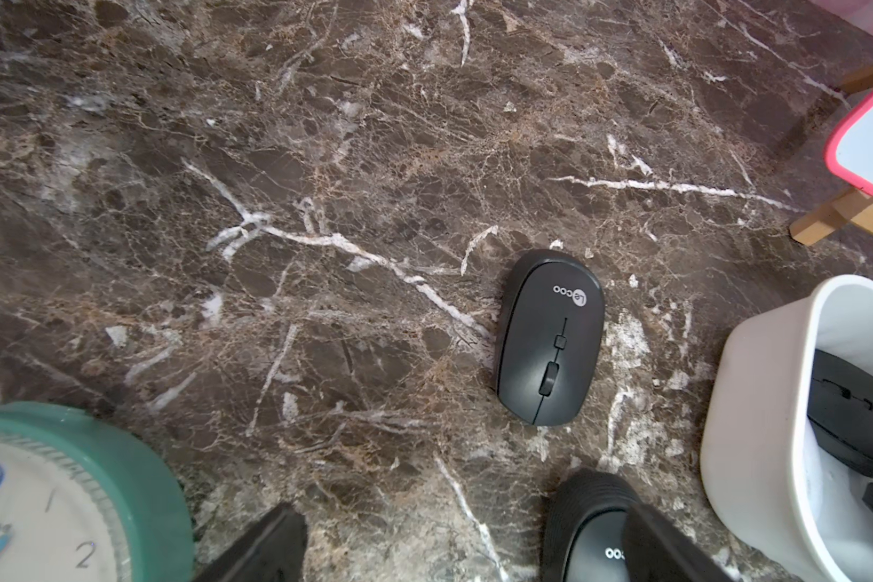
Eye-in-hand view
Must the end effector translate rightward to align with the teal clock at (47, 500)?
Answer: No
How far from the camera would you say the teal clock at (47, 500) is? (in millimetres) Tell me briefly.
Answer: The teal clock at (47, 500) sits 123 millimetres from the camera.
